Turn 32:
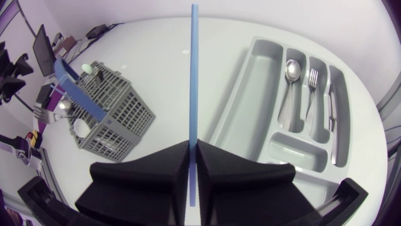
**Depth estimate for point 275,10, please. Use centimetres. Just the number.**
38.3

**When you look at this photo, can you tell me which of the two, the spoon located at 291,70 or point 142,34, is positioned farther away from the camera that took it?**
point 142,34

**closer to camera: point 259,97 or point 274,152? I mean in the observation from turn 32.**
point 274,152

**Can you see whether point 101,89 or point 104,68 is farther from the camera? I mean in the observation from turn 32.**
point 104,68

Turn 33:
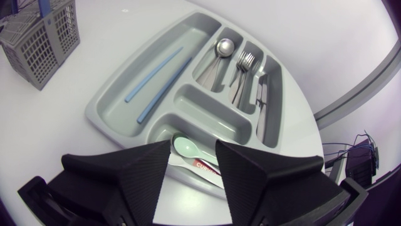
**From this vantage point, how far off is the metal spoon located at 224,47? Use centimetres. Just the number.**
32.4

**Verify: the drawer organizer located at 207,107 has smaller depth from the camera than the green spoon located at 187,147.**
No

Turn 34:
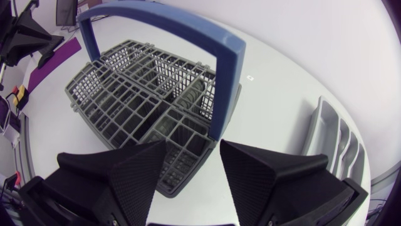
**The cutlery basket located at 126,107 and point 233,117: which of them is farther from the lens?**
point 233,117

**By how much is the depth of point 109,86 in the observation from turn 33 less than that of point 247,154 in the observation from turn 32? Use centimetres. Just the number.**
6.8

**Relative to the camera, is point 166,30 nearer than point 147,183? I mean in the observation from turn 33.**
No

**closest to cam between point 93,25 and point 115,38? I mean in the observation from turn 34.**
point 115,38

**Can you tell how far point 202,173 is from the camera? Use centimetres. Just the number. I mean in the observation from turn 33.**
18.4

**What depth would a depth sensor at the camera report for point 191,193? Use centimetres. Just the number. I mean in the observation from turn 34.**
19.5

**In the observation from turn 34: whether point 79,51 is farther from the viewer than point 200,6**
No

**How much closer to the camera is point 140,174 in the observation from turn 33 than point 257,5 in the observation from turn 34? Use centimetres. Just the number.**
36.1

